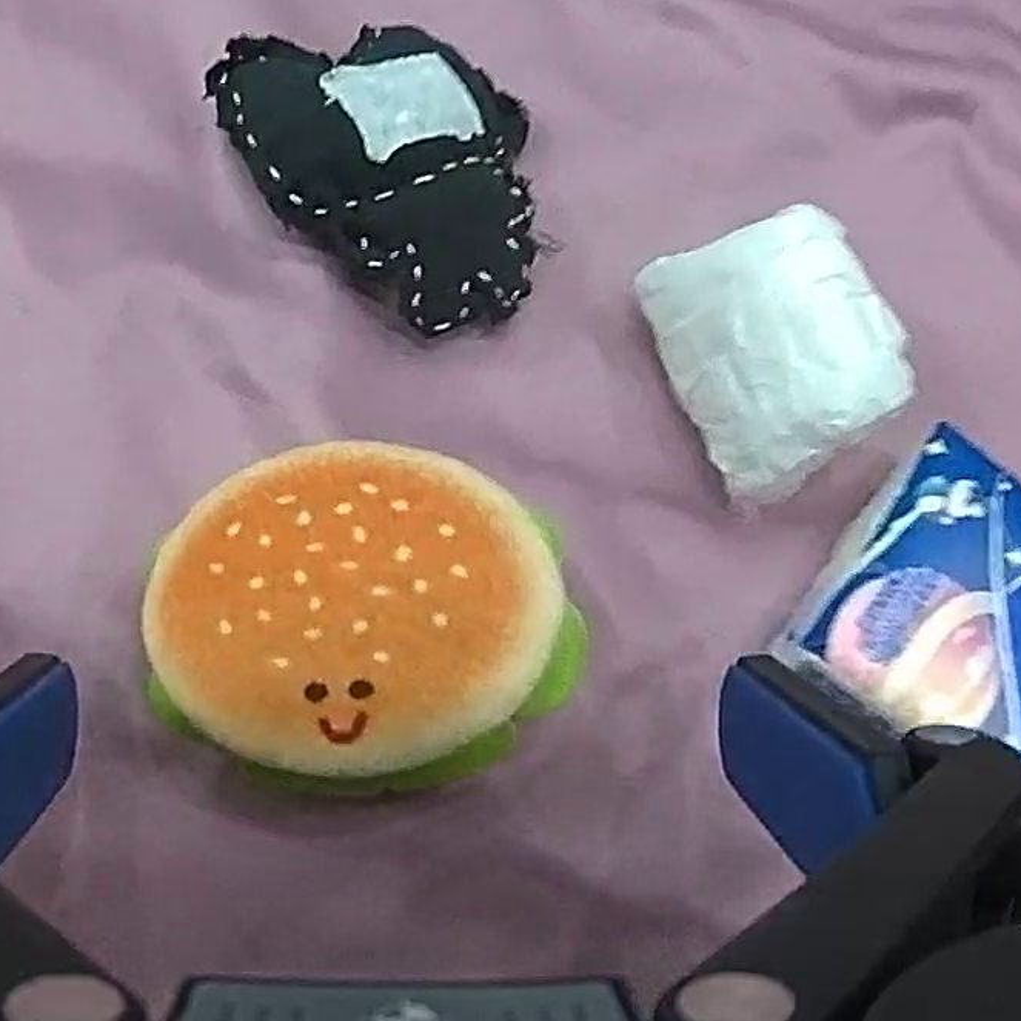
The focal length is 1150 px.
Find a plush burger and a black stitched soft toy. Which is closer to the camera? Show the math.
Plush burger: at (358, 610), depth ≈ 15.5 cm
Black stitched soft toy: at (384, 180), depth ≈ 19.6 cm
Depths: 15.5 < 19.6
Closer to the camera: plush burger
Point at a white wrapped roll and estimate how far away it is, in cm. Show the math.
Location: (775, 348)
Endpoints: (719, 237), (839, 455)
Apparent size = sqrt((839 - 719)^2 + (455 - 237)^2) = 249 px
True size ≈ 4.2 cm
Depth = focal length * true size / apparent size = 1150 * 4.2 / 249 = 19.4 cm
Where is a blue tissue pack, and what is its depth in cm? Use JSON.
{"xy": [1004, 639], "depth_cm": 16.6}
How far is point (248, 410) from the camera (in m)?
0.195
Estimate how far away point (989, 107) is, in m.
0.240
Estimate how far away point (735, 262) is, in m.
0.187
